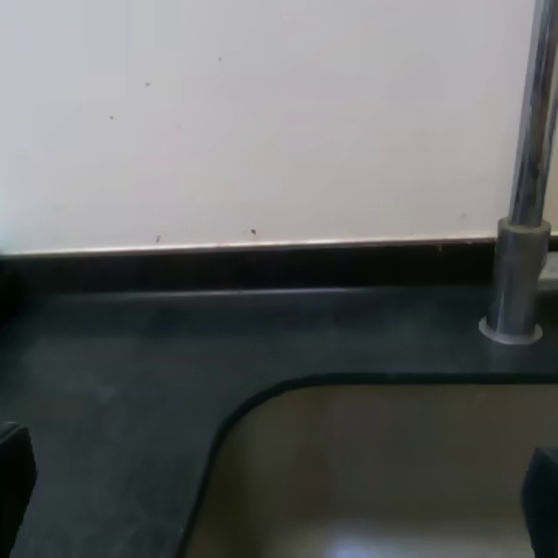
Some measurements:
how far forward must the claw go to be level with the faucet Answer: About 267mm.
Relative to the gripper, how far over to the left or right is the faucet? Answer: Close to 186mm to the right.
